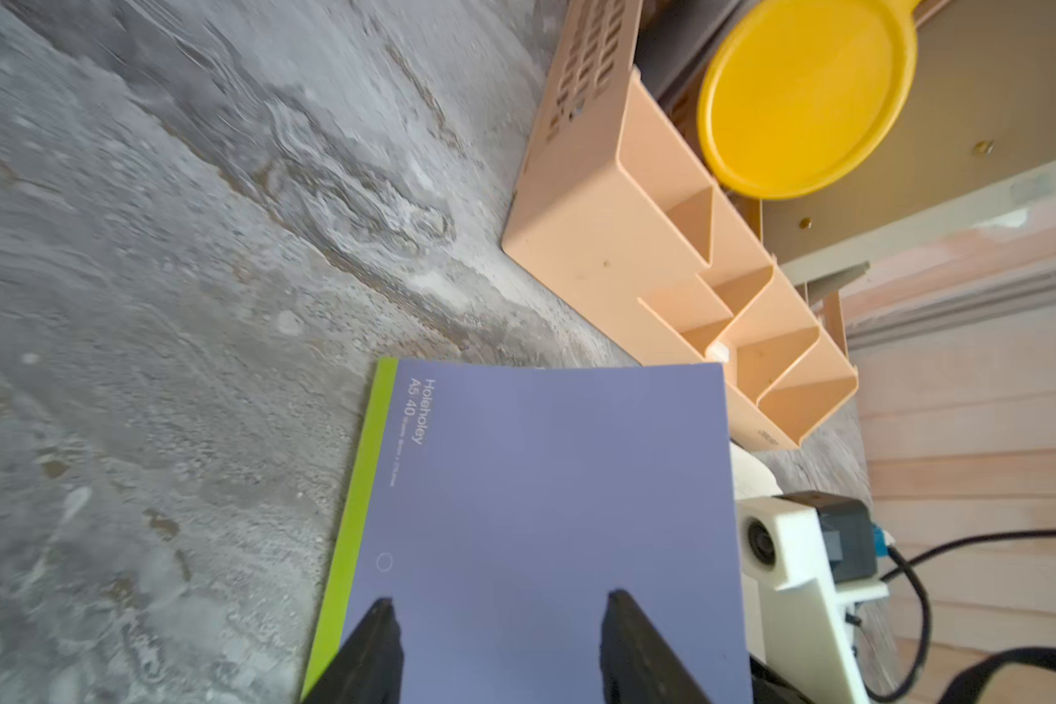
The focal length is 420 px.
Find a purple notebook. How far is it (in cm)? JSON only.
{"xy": [573, 487], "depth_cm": 16.3}
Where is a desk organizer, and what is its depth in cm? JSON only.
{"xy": [628, 231], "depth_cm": 21.9}
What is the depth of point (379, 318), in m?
0.20
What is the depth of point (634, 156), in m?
0.25
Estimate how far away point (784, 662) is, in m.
0.17
